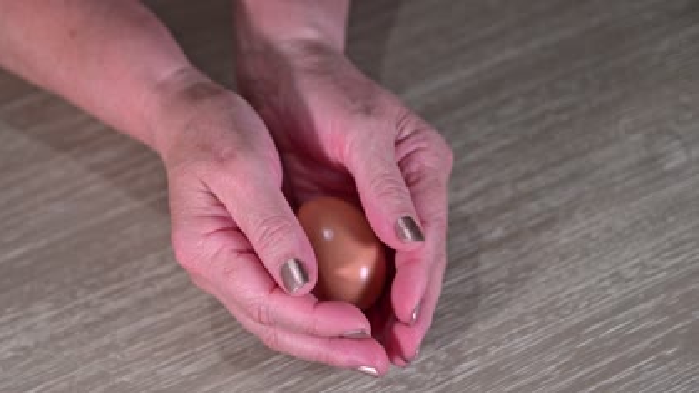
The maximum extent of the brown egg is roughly 5.5 centimetres.
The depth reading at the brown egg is 64.1 centimetres.
